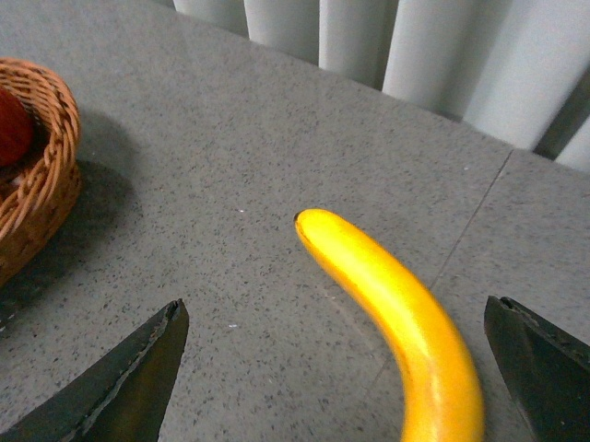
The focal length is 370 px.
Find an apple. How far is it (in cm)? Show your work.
Location: (15, 120)
Opposite edges: (16, 98), (16, 161)
Span in the image = 161 - 98 = 63 px
True span ≈ 5.5 cm
Distance from the camera = focal length * true span / span in the image = 370 * 5.5 / 63 = 32.3 cm
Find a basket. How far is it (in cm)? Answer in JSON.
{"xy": [40, 186], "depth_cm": 24.8}
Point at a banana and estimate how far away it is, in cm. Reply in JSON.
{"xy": [443, 412], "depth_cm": 17.4}
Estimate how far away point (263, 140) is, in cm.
34.8
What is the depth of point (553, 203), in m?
0.29
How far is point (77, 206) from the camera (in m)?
0.31
